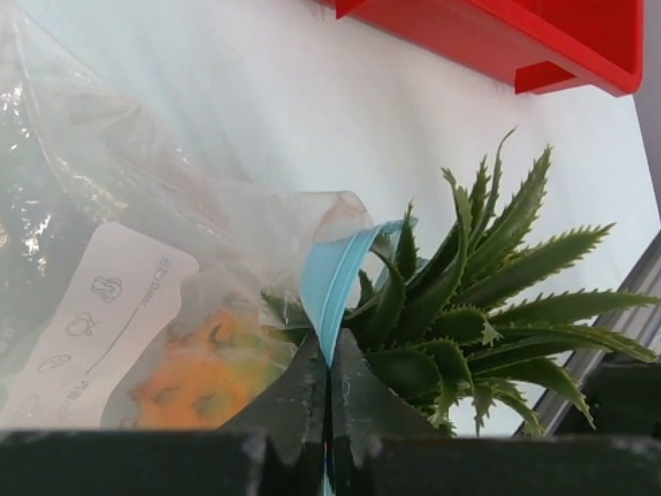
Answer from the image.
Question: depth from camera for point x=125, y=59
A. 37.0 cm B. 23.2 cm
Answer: B.

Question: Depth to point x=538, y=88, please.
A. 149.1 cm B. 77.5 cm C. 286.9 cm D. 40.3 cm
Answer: D.

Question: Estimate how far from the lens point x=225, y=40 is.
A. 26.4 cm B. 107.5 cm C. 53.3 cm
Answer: A.

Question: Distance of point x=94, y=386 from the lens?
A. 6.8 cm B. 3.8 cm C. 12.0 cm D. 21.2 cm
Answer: D.

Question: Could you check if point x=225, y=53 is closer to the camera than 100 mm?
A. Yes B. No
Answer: B.

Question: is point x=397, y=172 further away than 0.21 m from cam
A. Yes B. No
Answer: A.

